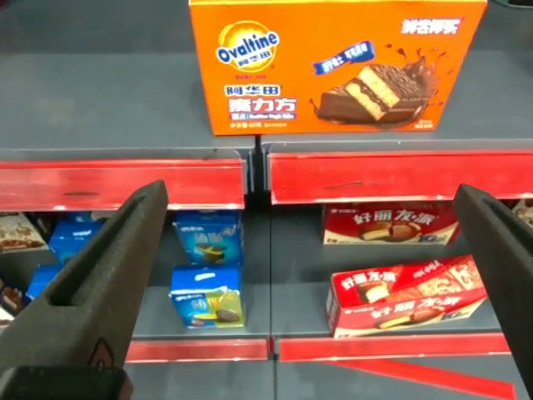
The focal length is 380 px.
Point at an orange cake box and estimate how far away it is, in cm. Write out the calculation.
Location: (340, 63)
Edge pixels: (200, 67), (460, 67)
Apparent size = 460 - 200 = 260 px
Physical size ≈ 17.9 cm
Depth = focal length × physical size / apparent size = 380 × 17.9 / 260 = 26.2 cm
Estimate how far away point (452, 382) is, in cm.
88.6
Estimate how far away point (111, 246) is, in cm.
9.2
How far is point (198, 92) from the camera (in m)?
0.34
